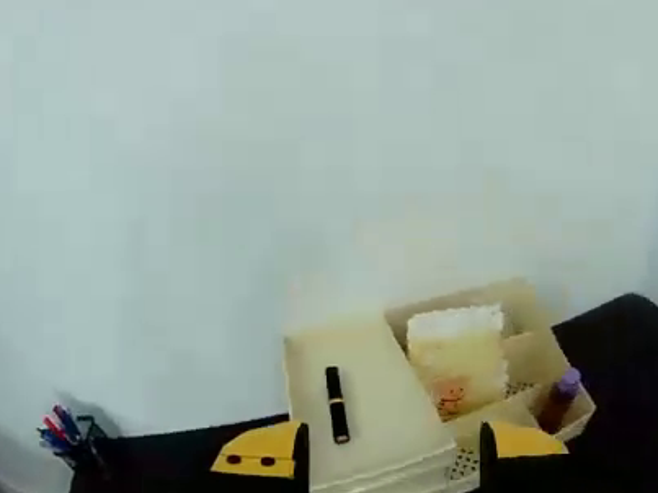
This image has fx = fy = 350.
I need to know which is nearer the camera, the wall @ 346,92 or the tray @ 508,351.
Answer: wall
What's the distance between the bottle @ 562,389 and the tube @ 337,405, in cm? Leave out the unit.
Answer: 26.2
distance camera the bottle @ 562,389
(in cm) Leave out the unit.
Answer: 30.8
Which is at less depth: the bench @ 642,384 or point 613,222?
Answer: bench @ 642,384
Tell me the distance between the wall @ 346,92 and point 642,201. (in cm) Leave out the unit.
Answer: 56.9
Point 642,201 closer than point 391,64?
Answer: no
